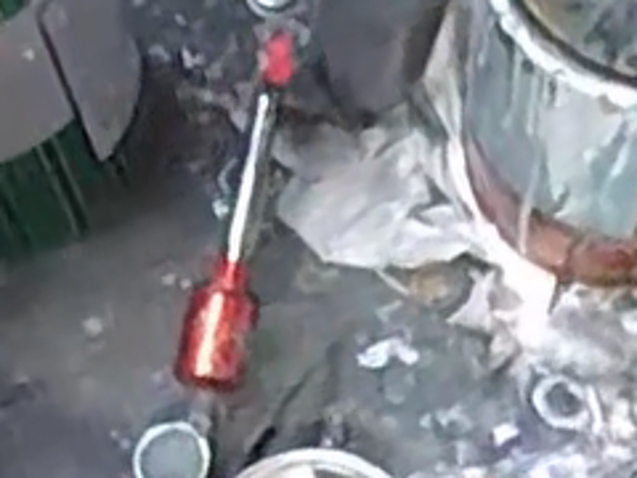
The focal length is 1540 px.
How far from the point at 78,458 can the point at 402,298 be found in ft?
0.587

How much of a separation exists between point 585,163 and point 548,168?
0.095 ft

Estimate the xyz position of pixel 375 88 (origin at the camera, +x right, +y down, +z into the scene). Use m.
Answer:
(0.030, -0.080, 0.815)

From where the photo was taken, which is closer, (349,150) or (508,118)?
(508,118)

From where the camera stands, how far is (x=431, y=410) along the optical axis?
2.519 feet

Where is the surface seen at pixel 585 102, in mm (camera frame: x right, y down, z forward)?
(108, -55, 617)

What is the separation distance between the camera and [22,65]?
2.813ft

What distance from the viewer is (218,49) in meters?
0.884

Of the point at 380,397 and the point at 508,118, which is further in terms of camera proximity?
the point at 380,397

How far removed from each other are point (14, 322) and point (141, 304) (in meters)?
0.066

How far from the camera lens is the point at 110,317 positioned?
794 mm

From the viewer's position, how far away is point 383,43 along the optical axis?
0.790 meters

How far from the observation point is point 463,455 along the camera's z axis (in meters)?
0.757

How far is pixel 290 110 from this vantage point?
834mm

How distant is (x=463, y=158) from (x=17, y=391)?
259 mm

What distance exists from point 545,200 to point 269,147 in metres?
0.165

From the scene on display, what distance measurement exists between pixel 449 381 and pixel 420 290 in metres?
0.052

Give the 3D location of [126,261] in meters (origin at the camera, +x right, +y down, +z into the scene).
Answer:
(-0.099, 0.011, 0.808)

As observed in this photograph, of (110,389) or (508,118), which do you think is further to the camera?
(110,389)

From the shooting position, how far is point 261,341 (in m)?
0.772

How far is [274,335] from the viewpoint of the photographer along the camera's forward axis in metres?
0.779
